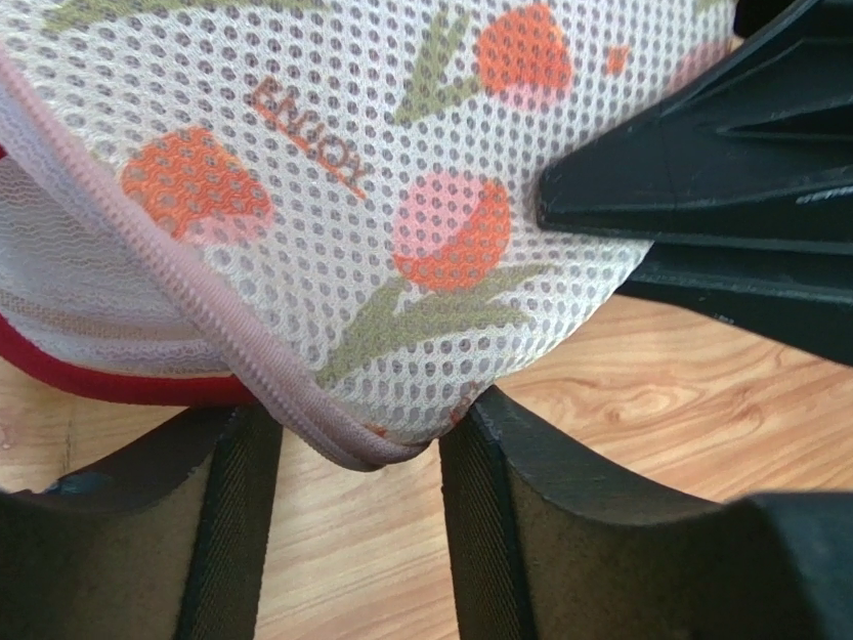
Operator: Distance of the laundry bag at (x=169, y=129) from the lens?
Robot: Around 95 mm
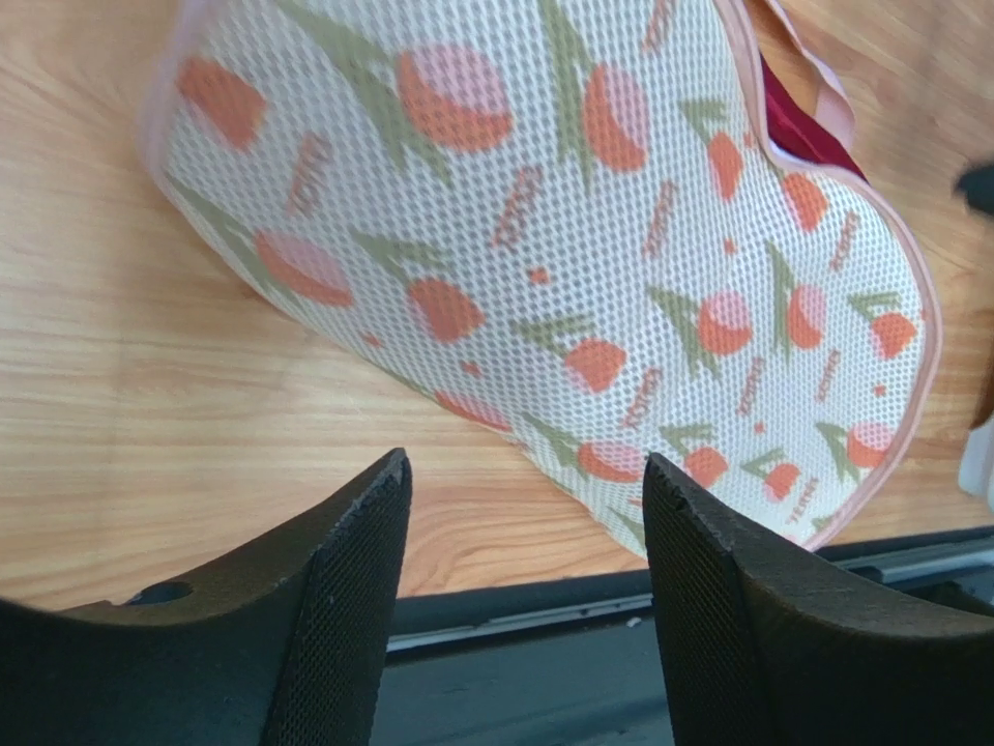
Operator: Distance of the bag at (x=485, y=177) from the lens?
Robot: Around 168 mm
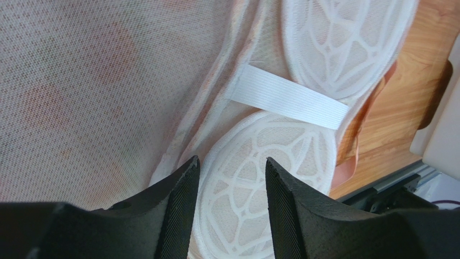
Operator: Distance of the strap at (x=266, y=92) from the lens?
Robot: Around 150 mm
